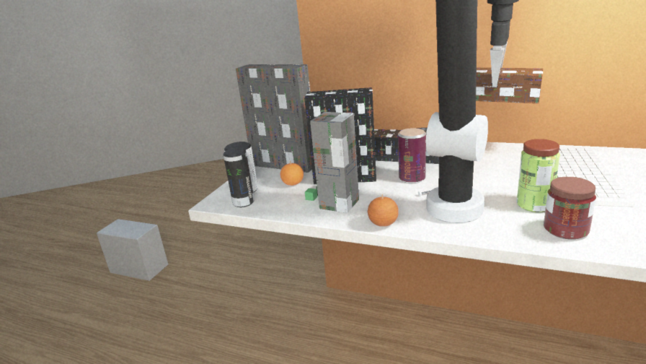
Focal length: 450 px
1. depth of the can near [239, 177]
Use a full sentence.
The camera is separated from the can near [239, 177] by 1.03 m.
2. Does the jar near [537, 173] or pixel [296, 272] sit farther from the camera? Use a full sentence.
Looking at the jar near [537, 173] and pixel [296, 272], the one further back is pixel [296, 272].
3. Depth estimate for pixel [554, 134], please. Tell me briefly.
The camera sees pixel [554, 134] at a depth of 1.41 m.
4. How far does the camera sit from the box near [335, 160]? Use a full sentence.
Judging by eye, the box near [335, 160] is 0.95 m from the camera.
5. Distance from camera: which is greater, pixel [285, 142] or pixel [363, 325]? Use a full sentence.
Measured from the camera, the farther of pixel [285, 142] and pixel [363, 325] is pixel [363, 325].
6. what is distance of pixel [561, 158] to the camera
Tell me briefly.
The camera is separated from pixel [561, 158] by 1.12 m.
